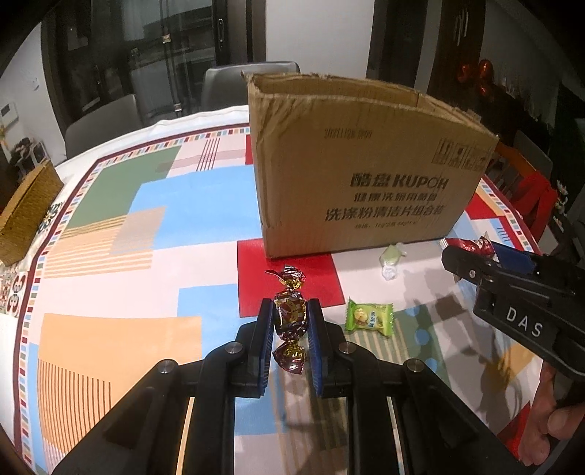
- distance from camera to point x=423, y=266: 8.7 inches.
- bright green packet in view: Yes.
- distance camera to point x=409, y=258: 9.0 inches.
- pixel of the brown-and-gold twist-wrapped candy: x=290, y=317
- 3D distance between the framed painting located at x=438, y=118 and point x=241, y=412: Not found.
